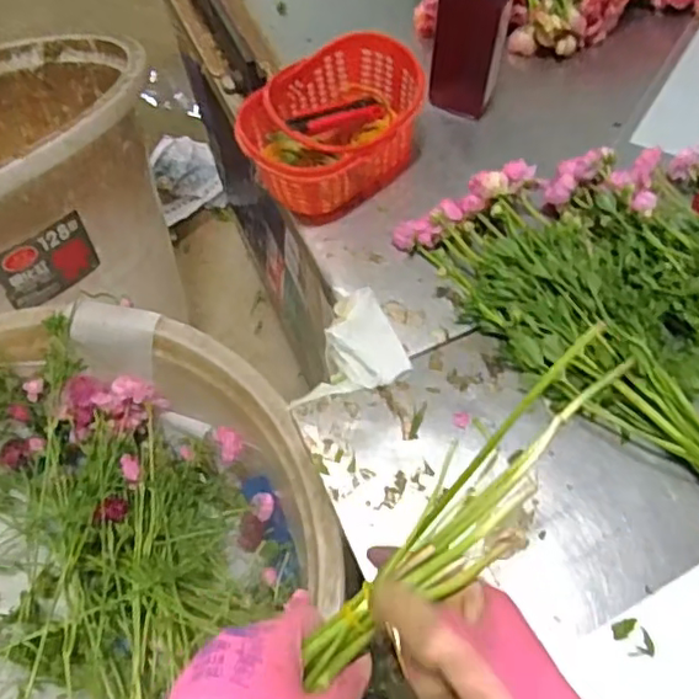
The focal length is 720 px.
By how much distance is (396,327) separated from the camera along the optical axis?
72.5 cm

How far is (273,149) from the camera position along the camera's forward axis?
2.564 feet

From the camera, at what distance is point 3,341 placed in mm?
969

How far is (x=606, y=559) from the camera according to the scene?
0.61m

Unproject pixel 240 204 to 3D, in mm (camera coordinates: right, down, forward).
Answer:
(-218, -290, 1442)

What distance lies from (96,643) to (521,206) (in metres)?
0.79

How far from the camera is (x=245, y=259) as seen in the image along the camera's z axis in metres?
1.66

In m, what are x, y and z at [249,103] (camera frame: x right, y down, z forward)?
(-0.103, -0.252, 0.737)

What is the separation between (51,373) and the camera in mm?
1001

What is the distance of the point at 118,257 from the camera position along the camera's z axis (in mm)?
1116

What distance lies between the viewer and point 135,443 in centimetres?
107.8

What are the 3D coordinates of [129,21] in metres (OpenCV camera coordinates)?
(-0.669, -0.999, 2.193)

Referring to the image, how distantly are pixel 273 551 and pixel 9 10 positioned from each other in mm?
2009

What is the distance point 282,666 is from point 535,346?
0.40m

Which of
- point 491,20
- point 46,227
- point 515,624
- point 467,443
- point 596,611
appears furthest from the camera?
point 46,227

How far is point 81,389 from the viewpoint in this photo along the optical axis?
3.543 feet

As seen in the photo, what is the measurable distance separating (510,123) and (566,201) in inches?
6.45

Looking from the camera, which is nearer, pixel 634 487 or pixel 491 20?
pixel 634 487

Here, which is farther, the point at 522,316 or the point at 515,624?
the point at 522,316

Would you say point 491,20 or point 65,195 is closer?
point 491,20

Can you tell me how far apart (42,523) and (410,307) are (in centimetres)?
63.1

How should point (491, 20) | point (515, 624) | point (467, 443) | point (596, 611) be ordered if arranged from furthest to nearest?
1. point (491, 20)
2. point (467, 443)
3. point (596, 611)
4. point (515, 624)

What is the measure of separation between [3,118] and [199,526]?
3.051 ft
